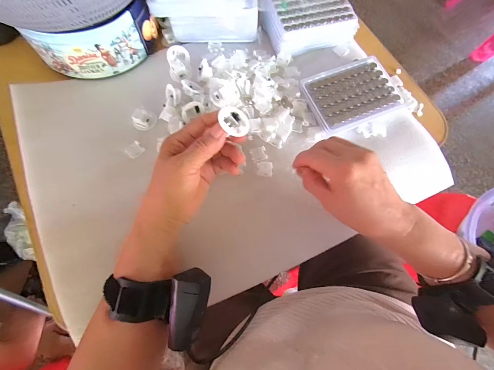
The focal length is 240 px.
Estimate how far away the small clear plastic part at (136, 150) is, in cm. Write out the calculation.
Opposite edges: (127, 156), (140, 144)
Physical size: about 2.3 cm
Size in pixels = sqrt((140 - 127)^2 + (156 - 144)^2) = 18 px
Depth = focal length * physical size / size in pixels = 240 * 2.3 / 18 = 30.7 cm
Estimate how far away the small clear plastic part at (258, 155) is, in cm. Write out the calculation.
Opposite edges: (249, 153), (265, 149)
Physical size: about 2.2 cm
Size in pixels = sqrt((265 - 249)^2 + (153 - 149)^2) = 16 px
Depth = focal length * physical size / size in pixels = 240 * 2.2 / 16 = 33.0 cm
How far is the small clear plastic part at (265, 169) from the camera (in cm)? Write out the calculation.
Opposite edges: (256, 166), (273, 166)
Physical size: about 2.2 cm
Size in pixels = 273 - 256 = 17 px
Depth = focal length * physical size / size in pixels = 240 * 2.2 / 17 = 31.1 cm
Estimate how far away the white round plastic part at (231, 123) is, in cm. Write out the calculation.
Opposite edges: (218, 121), (249, 121)
Physical size: about 3.2 cm
Size in pixels = 249 - 218 = 31 px
Depth = focal length * physical size / size in pixels = 240 * 3.2 / 31 = 24.8 cm
